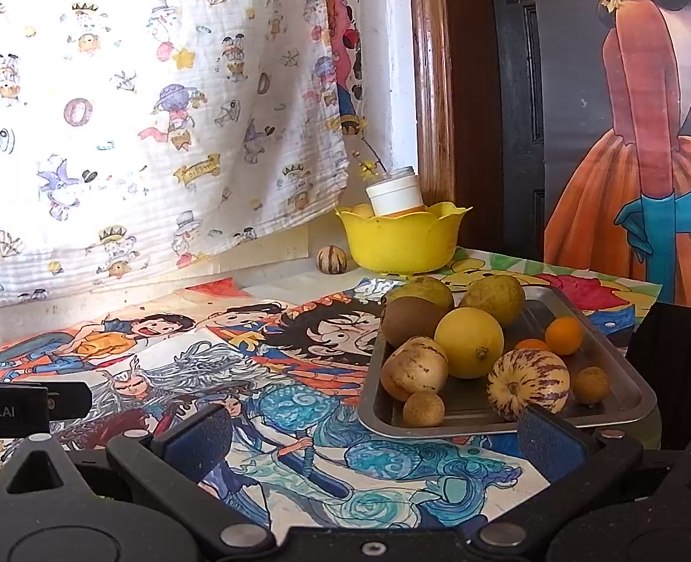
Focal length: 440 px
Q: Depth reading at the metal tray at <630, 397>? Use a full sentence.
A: From the lens, the metal tray at <630, 397> is about 10.0 in away.
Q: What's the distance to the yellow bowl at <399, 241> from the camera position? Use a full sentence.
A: The yellow bowl at <399, 241> is at a depth of 25.2 in.
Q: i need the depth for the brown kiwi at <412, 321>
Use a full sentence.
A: The camera is separated from the brown kiwi at <412, 321> by 14.8 in.
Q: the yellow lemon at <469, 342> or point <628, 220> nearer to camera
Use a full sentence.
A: Comparing the yellow lemon at <469, 342> and point <628, 220>, the smaller distance from the camera belongs to the yellow lemon at <469, 342>.
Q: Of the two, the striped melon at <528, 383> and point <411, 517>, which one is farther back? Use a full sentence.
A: Ranking the striped melon at <528, 383> and point <411, 517> by depth, the farther comes out as the striped melon at <528, 383>.
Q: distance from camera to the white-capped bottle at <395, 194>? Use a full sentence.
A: In this image, the depth of the white-capped bottle at <395, 194> is roughly 26.0 in.
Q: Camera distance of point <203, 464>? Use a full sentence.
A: The camera is separated from point <203, 464> by 4.1 in.
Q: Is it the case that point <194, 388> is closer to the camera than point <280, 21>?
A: Yes.
